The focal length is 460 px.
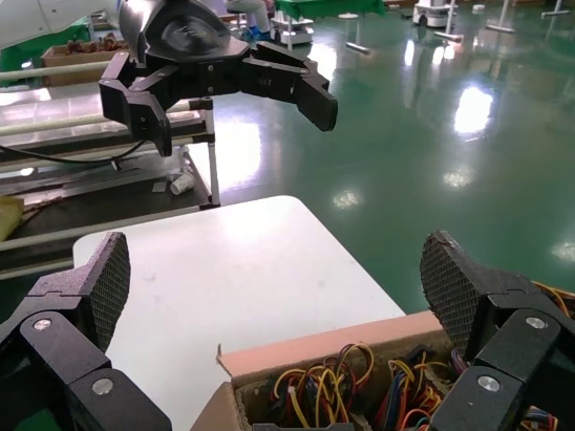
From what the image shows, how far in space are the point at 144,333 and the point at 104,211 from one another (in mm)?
1016

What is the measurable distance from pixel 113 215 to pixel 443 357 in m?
1.453

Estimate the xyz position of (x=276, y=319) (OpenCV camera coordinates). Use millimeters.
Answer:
(-22, 193, 852)

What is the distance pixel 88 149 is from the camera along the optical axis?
1.397 m

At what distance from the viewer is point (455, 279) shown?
13.0 cm

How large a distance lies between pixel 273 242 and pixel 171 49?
74.8 centimetres

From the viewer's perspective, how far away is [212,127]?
1481 mm

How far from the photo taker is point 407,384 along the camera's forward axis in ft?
1.340

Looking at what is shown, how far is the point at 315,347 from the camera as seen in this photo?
0.450 metres

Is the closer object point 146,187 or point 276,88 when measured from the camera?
point 276,88

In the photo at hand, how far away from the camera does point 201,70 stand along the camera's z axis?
0.328 meters

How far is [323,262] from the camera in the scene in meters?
0.999

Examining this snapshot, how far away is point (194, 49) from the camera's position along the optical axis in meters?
0.333

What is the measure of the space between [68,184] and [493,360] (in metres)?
2.005

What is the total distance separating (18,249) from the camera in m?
1.501

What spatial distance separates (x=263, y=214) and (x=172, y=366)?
50.0 centimetres

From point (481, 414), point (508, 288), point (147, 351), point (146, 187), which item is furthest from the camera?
point (146, 187)

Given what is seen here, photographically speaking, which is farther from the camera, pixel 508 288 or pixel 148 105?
pixel 148 105

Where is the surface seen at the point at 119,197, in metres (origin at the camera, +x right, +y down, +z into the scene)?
(-0.674, -0.072, 1.773)

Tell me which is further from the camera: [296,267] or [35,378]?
[296,267]

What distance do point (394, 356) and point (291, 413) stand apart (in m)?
0.114

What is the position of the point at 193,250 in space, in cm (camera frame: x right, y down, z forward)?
(-21.5, 7.8, 102.4)

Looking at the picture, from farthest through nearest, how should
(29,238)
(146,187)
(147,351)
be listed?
(146,187), (29,238), (147,351)
